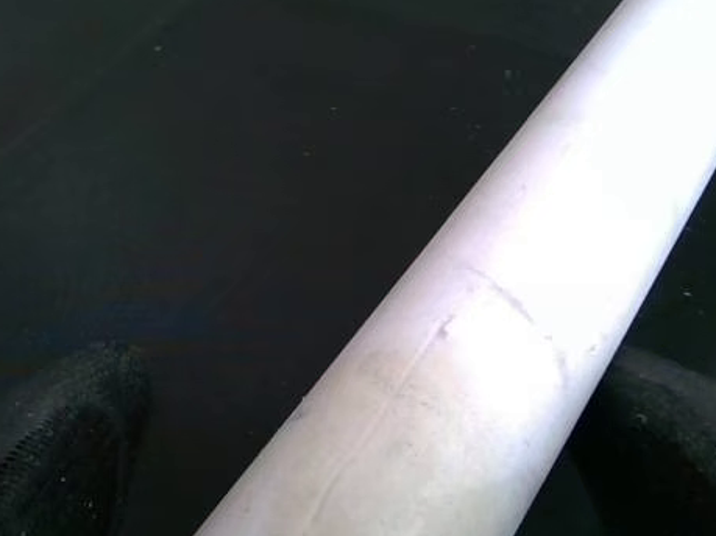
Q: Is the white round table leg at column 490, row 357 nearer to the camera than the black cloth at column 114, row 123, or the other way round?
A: white round table leg
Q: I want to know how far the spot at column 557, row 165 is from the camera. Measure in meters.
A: 0.10
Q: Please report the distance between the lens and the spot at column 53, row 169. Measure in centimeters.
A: 17
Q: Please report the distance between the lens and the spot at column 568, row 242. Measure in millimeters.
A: 91
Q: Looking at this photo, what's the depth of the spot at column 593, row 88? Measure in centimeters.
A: 11
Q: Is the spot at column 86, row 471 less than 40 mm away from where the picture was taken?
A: nope
